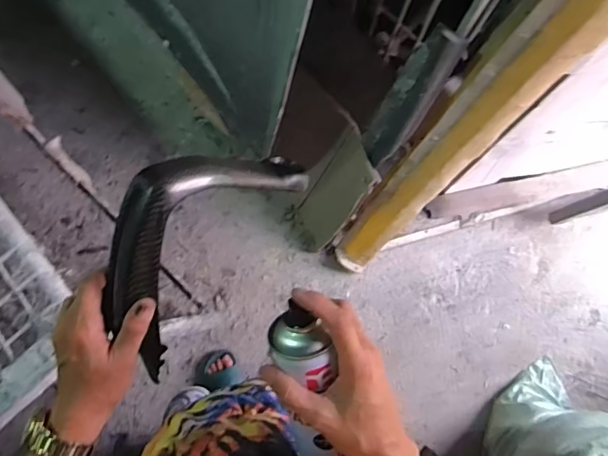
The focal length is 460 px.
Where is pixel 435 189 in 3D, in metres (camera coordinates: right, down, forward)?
(0.332, -0.098, 1.164)

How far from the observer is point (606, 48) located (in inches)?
35.84

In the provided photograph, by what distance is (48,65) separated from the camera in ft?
5.40

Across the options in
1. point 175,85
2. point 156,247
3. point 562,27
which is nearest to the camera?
point 156,247

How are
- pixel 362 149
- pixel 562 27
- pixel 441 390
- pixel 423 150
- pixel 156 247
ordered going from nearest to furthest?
1. pixel 156 247
2. pixel 562 27
3. pixel 423 150
4. pixel 362 149
5. pixel 441 390

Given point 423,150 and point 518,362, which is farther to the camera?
point 518,362

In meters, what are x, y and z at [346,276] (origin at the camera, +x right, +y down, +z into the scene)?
(0.142, 0.163, 1.546)

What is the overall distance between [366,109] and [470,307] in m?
0.76

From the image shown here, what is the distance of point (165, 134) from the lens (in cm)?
163.4

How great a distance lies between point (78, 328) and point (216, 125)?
1306 millimetres

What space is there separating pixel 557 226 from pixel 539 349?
417 mm

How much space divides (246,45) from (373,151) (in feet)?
1.45

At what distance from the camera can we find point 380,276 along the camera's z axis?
1552 millimetres

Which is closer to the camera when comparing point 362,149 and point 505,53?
point 505,53

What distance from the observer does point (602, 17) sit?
73.7cm

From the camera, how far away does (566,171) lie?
5.075ft

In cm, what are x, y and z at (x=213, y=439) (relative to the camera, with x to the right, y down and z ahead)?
(-9.2, 21.5, 47.0)

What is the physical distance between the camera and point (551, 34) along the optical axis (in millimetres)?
792

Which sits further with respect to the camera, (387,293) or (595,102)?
(387,293)

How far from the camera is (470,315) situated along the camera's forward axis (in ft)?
5.04

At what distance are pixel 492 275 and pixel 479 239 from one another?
12.8 cm

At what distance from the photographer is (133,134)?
164.1 cm

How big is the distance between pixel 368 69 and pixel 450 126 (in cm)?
30.4
